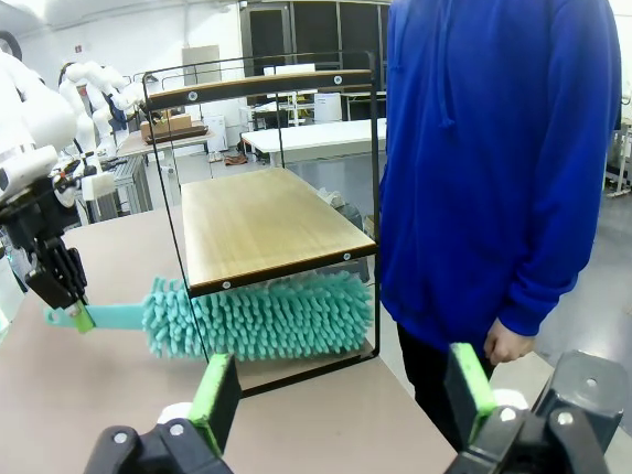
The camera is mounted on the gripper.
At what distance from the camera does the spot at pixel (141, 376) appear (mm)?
477mm
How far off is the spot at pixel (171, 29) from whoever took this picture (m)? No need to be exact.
5.33m
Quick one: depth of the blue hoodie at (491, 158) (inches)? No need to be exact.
17in
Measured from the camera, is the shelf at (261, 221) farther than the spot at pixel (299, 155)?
no
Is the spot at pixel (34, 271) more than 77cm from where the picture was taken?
no
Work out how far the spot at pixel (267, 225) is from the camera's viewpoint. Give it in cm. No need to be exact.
50cm
